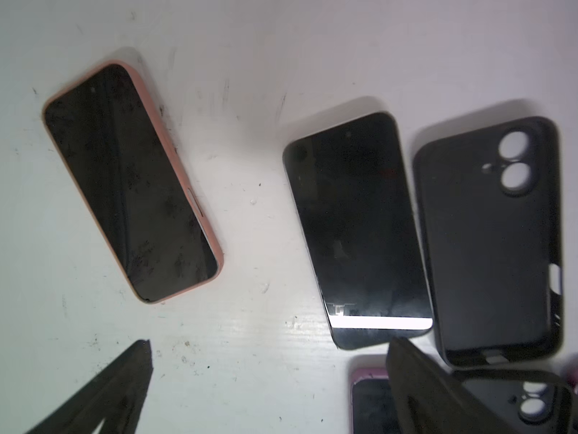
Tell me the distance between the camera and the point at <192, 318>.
19.0 centimeters
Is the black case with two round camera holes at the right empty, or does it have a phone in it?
It's empty
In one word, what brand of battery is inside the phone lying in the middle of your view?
Unknown
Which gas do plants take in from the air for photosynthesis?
Carbon dioxide
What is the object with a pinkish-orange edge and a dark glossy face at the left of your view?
A smartphone in a case
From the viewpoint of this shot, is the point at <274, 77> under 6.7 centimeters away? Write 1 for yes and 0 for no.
0
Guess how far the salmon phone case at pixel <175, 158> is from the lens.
15.9 centimeters
